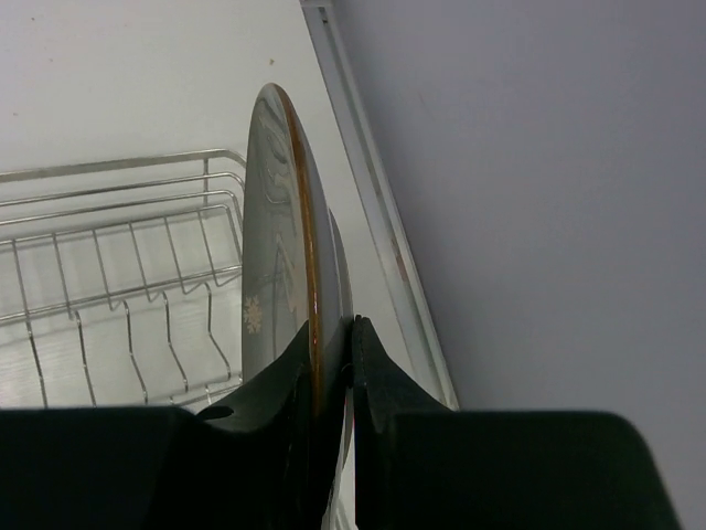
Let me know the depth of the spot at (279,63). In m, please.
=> 0.50 m.
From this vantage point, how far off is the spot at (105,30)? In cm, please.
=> 44 cm.
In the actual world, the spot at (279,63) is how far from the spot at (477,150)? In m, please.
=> 0.25 m.
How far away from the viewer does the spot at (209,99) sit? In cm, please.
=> 46 cm.
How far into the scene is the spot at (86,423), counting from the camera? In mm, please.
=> 34 mm.
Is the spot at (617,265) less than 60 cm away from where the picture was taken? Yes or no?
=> Yes.
